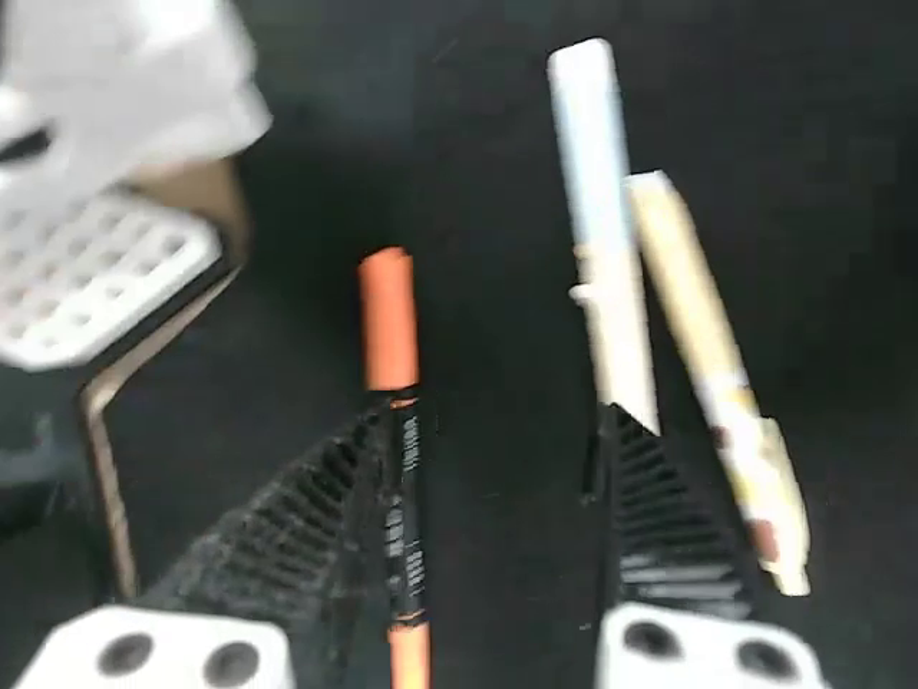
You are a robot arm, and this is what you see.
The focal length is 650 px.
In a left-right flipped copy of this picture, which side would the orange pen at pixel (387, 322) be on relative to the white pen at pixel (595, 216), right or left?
right
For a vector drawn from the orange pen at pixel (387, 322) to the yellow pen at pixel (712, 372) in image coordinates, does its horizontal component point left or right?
right
